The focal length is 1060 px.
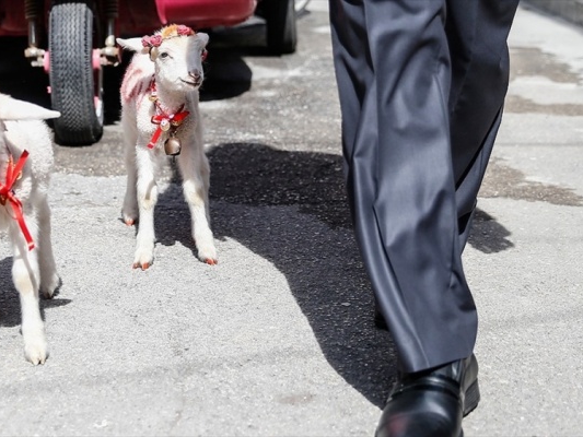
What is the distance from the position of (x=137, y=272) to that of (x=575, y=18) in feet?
25.5

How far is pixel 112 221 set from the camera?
4.72 meters

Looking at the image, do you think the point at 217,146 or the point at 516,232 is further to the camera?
the point at 217,146

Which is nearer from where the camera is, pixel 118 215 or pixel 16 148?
pixel 16 148

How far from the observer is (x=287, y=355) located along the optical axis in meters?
3.31

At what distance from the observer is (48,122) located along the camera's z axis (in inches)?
244

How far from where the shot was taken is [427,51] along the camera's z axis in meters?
2.79

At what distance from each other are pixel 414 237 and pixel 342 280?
50.1 inches

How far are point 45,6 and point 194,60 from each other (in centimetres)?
227

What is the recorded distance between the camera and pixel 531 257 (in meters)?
4.29

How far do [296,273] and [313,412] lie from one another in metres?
1.17

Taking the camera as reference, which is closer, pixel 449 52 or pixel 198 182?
pixel 449 52

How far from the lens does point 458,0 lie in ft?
9.65

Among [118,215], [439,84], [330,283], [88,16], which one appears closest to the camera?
[439,84]

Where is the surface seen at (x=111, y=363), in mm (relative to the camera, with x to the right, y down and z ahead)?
(-555, 446, 3270)

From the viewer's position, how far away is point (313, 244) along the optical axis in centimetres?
440

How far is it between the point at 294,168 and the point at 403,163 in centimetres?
275

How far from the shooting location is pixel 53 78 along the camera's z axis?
5.60m

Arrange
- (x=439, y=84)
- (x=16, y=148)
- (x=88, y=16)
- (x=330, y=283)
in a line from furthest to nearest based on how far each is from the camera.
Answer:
1. (x=88, y=16)
2. (x=330, y=283)
3. (x=16, y=148)
4. (x=439, y=84)

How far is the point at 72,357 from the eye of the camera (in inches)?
130

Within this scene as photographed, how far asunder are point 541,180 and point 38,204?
278 centimetres

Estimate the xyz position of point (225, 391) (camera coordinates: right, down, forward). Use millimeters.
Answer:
(-189, 500, 3069)

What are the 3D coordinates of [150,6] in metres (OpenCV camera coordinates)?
(-0.82, -1.23, 6.15)
